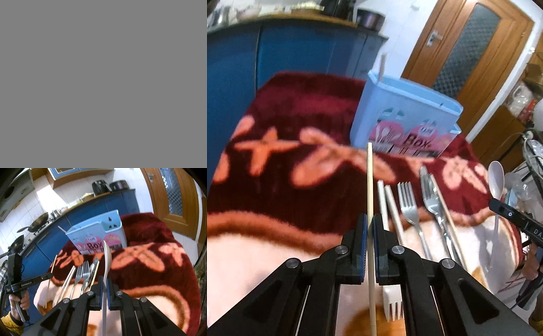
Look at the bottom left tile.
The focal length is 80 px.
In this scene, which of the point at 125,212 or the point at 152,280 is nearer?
the point at 152,280

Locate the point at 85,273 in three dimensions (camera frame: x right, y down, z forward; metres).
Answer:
(-0.051, 0.044, 0.213)

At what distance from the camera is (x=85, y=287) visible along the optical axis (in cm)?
18.4

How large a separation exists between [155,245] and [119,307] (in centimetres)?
19.6

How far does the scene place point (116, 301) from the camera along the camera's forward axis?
0.236ft

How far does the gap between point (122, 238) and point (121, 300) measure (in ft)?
0.63

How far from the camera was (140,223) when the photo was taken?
0.995 feet

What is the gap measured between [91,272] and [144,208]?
4.977 feet

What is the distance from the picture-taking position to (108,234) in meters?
0.22

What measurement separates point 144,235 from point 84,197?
0.99 metres

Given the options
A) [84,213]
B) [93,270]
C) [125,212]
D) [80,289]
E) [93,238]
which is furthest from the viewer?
[125,212]

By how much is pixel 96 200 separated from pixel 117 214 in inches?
28.57

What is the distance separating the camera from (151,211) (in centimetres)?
104.4

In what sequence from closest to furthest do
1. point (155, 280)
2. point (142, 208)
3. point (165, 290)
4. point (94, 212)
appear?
point (165, 290) → point (155, 280) → point (94, 212) → point (142, 208)

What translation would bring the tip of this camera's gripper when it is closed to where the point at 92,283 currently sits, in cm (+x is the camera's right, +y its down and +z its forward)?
(-2.9, 2.7, 5.7)

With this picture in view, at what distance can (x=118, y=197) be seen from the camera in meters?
0.85

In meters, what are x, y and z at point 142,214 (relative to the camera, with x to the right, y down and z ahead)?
(0.226, -0.251, 0.371)

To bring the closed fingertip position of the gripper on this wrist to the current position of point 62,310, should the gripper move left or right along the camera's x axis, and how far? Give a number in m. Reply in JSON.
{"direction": "left", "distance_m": 0.037}

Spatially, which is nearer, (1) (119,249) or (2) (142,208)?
(1) (119,249)

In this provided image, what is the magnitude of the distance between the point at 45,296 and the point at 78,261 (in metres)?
0.21

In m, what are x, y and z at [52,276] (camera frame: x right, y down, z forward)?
(-0.160, 0.058, 0.208)

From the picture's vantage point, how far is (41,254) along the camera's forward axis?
580mm

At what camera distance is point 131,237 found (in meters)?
0.27

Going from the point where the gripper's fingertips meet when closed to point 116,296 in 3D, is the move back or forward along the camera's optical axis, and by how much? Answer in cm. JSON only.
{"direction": "back", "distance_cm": 5.3}

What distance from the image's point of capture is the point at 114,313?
0.12 meters

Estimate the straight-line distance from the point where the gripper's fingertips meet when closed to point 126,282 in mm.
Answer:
58
